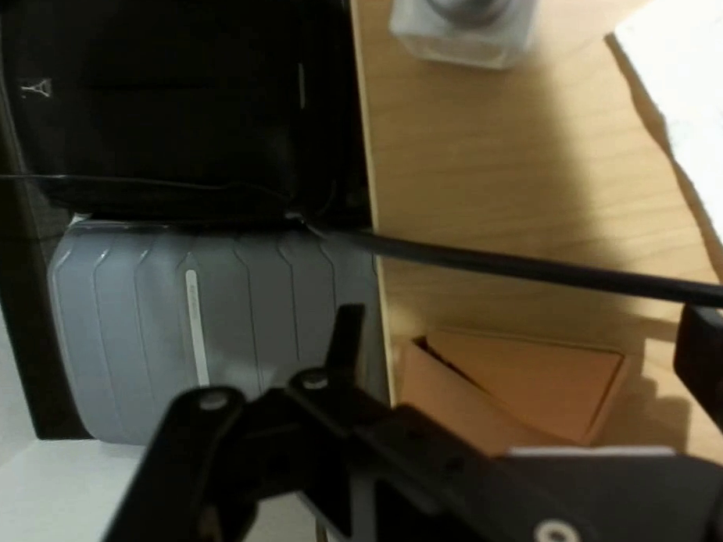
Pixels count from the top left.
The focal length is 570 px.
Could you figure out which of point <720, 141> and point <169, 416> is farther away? point <720, 141>
